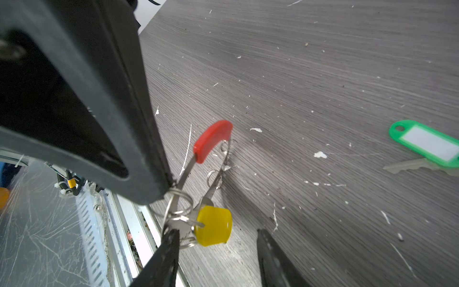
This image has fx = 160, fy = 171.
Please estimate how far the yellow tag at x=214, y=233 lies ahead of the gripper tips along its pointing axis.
0.4 inches.
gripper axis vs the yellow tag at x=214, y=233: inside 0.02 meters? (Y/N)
Y.
